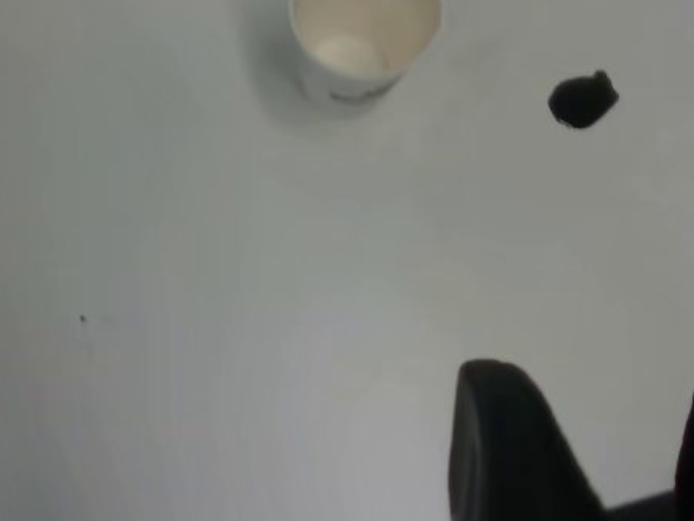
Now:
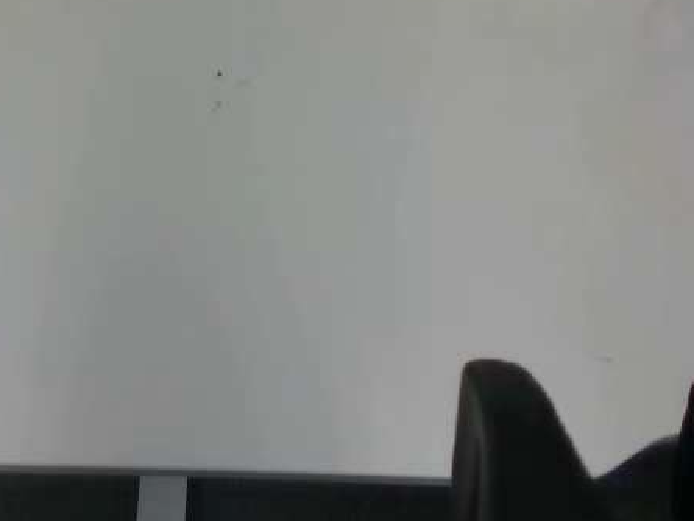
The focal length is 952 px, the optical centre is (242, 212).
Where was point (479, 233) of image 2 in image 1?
[342, 410]
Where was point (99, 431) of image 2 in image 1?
out of view
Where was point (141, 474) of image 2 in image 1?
out of view
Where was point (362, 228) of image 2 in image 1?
[246, 435]
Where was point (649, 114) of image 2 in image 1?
[453, 250]
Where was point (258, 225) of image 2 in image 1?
[159, 461]
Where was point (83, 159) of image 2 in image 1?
out of view
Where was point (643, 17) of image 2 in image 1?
[429, 151]
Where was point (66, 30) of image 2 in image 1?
out of view
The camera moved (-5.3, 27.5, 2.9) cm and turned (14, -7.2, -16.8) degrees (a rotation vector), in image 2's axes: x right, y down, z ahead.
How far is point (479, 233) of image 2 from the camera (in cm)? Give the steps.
In image 1: (342, 410)
Lens distortion: small
Corrected for the turn = (342, 410) rotated by (-14, 7.2, 16.8) degrees = (373, 717)
Disparity in y = 717 - 233 = 484 px
Pixels from centre = 717 - 212 = 505 px
Depth = (focal length * move down - pixels from centre * move ahead) / disparity = (952 * 27.5 - 505 * 2.9) / 484 = (26180 - 1464.5) / 484 = 24715.5 / 484 = 51.1 cm
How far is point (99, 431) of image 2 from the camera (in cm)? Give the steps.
In image 1: out of view, so can't triangulate
Depth ≈ 46.8 cm
